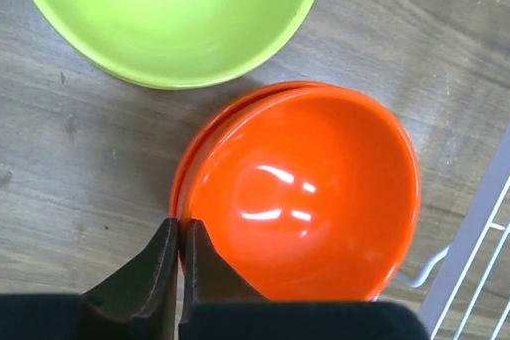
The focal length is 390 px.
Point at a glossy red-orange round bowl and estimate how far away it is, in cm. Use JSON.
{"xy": [299, 178], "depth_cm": 19.7}
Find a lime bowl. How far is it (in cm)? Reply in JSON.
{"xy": [170, 12], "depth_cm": 16.8}
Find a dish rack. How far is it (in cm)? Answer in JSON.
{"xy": [482, 228], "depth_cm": 19.7}
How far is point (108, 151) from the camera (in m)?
0.212
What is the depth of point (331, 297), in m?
0.187
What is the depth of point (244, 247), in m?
0.197
